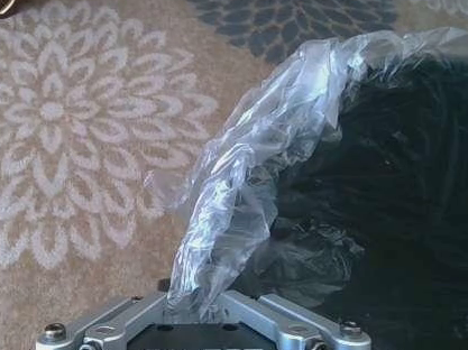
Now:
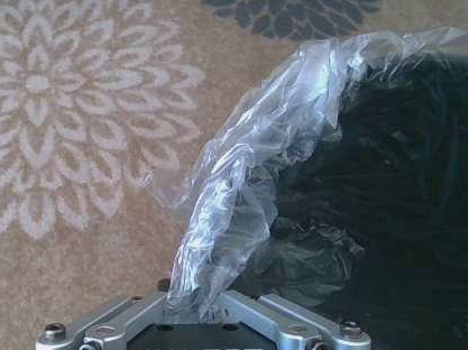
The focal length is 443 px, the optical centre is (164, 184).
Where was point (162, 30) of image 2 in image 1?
[176, 59]
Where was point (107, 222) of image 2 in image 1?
[119, 253]
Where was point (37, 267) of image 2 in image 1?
[48, 298]
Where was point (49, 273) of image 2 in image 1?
[61, 304]
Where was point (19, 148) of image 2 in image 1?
[33, 176]
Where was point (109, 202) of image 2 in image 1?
[121, 232]
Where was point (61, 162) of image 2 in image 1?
[74, 190]
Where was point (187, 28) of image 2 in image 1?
[202, 57]
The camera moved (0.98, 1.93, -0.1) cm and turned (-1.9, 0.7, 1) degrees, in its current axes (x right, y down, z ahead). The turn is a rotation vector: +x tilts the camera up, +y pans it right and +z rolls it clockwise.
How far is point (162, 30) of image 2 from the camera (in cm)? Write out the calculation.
Match in image 1: (176, 59)
Lens distortion: small
Corrected for the turn = (176, 59) rotated by (1.9, -0.7, -1) degrees = (168, 43)
Shift in y = 43 - 30 = 13 px
Pixels from centre = 43 - 184 = -141 px
Depth = (focal length * move down - pixels from centre * move ahead) / shift = (443 * 1.93 - (-141) * (-0.1)) / 13 = (854.99 - 14.1) / 13 = 840.89 / 13 = 64.7 cm
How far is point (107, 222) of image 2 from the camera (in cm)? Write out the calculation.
Match in image 1: (119, 253)
Lens distortion: small
Corrected for the turn = (119, 253) rotated by (1.9, -0.7, -1) degrees = (115, 239)
Shift in y = 239 - 222 = 17 px
Pixels from centre = 239 - 184 = 55 px
Depth = (focal length * move down - pixels from centre * move ahead) / shift = (443 * 1.93 - 55 * (-0.1)) / 17 = (854.99 - (-5.5)) / 17 = 860.49 / 17 = 50.6 cm
